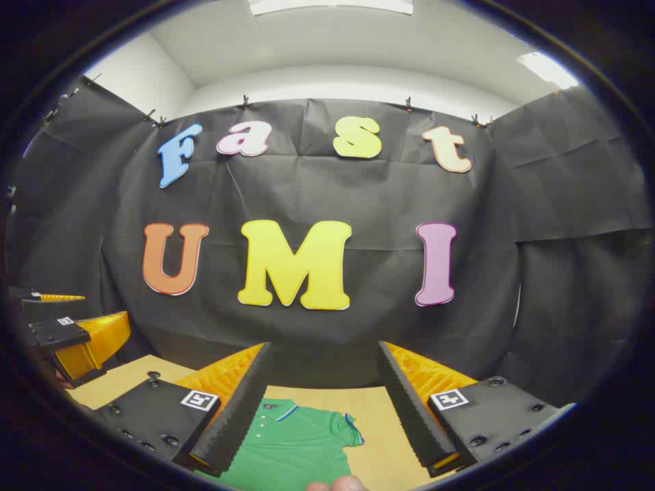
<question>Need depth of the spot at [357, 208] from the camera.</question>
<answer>roughly 73.8 cm</answer>
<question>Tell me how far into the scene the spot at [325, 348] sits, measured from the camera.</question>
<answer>roughly 62.3 cm</answer>
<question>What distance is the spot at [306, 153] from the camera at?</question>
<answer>roughly 78.4 cm</answer>
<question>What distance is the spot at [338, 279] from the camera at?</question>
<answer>roughly 67.1 cm</answer>
